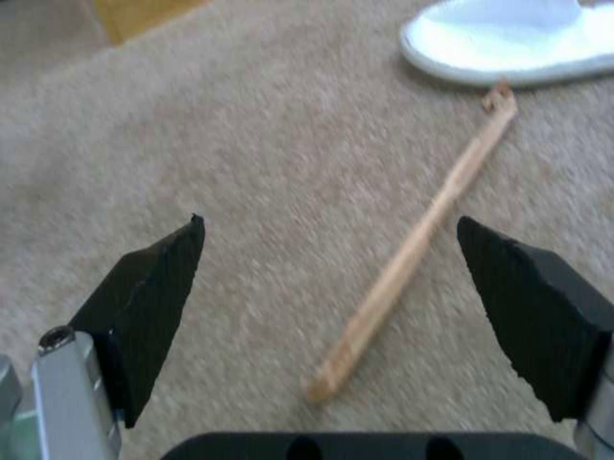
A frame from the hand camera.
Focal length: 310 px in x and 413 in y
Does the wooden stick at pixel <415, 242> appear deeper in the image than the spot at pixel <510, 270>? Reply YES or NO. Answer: YES
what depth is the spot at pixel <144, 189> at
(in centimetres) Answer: about 29.1 cm
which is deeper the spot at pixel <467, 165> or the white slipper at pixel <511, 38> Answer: the white slipper at pixel <511, 38>
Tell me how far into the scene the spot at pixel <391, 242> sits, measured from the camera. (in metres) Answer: about 0.216 m
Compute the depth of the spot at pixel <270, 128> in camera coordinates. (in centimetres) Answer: about 31.3 cm
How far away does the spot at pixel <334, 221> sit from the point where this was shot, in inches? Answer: about 9.2 in
